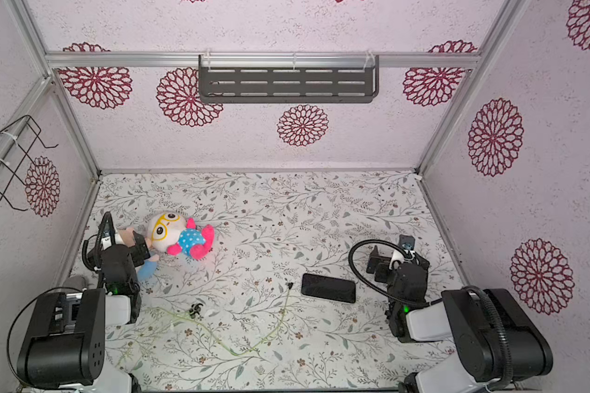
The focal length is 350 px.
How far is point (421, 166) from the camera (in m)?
1.257
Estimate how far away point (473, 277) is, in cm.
102.1
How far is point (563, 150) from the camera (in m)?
0.737
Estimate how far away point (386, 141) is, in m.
1.199
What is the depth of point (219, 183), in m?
1.204
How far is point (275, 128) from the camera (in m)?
1.154
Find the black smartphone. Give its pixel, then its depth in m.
(310, 282), 0.966 m
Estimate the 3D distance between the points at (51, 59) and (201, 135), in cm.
47.0
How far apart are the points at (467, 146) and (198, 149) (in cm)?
85.1
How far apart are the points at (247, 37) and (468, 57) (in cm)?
61.1
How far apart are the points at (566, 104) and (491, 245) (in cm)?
39.3
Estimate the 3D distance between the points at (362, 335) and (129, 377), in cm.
55.8
